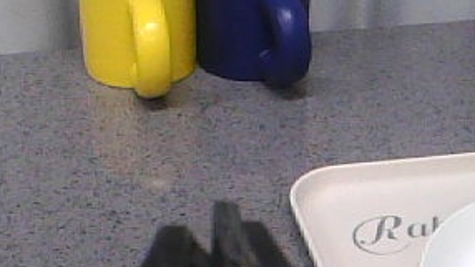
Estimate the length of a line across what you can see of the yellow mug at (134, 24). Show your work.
Actual size ≈ 8.6 cm
Opposite edges: (80, 26), (194, 23)
Size in the image = sqrt((194 - 80)^2 + (26 - 23)^2) = 114 px
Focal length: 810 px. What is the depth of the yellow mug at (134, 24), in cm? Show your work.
Distance from the camera = focal length * actual size / size in the image = 810 * 8.6 / 114 = 61.1 cm
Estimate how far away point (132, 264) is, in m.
0.416
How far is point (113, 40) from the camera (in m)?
0.590
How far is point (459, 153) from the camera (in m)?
0.509
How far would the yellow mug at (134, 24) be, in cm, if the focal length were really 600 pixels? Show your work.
Distance from the camera = focal length * actual size / size in the image = 600 * 8.6 / 114 = 45.3 cm
